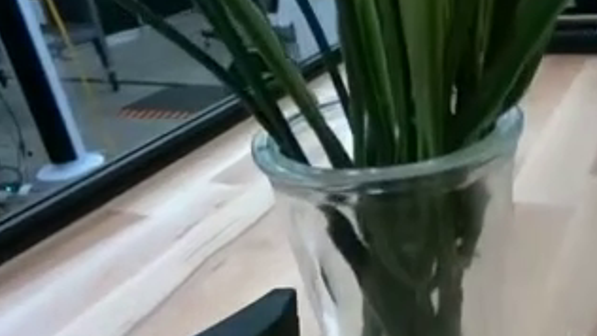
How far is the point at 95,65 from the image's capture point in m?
4.506

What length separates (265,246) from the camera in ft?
1.192

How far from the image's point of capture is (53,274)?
382 mm

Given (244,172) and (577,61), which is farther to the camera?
(577,61)

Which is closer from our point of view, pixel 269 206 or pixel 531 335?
pixel 531 335

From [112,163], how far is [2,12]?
101.52 inches

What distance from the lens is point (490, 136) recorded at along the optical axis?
90 mm

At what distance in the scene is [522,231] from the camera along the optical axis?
322 mm

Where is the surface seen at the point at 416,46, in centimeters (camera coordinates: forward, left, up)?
(8.1, -1.6, 1.6)

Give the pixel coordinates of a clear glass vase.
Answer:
(393, 297)

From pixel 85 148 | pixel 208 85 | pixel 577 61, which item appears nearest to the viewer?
pixel 577 61

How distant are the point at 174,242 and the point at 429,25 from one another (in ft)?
1.085

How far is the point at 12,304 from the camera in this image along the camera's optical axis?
36.0 cm

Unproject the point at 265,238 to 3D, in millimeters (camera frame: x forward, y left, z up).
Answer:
(370, 18, -42)

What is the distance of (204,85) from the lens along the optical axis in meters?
3.962

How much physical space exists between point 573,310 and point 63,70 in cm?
459.2

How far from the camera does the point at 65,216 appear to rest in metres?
0.443
